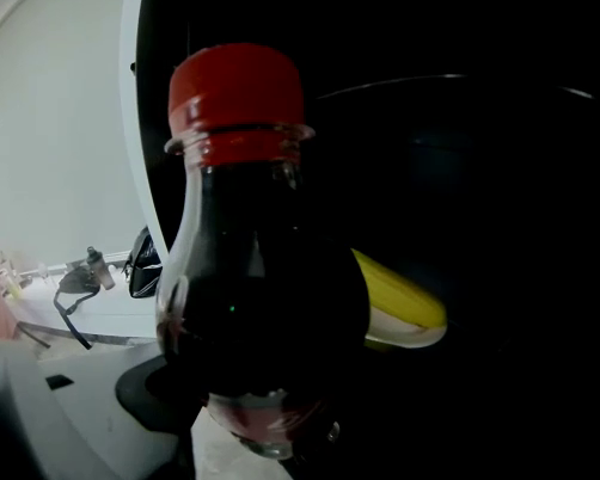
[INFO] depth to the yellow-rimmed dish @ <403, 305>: 186 mm
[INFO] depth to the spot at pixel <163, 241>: 128 mm
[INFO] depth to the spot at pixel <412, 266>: 261 mm
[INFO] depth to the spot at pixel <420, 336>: 165 mm
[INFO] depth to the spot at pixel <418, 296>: 180 mm
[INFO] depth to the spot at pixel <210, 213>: 64 mm
